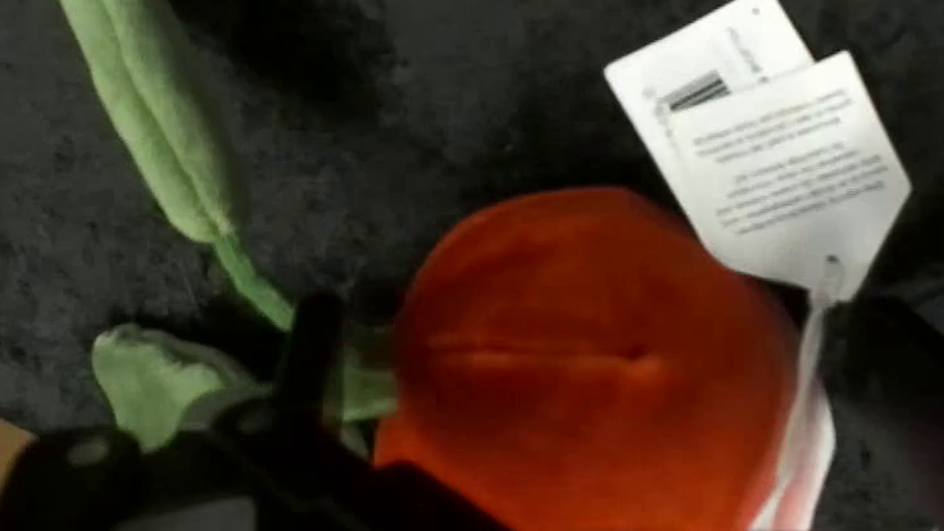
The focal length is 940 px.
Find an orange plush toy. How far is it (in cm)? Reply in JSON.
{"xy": [595, 349], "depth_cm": 14.7}
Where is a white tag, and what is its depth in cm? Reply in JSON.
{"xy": [789, 185], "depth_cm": 16.3}
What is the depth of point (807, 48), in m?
0.17
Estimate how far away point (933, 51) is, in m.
0.17
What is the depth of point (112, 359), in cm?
23.5
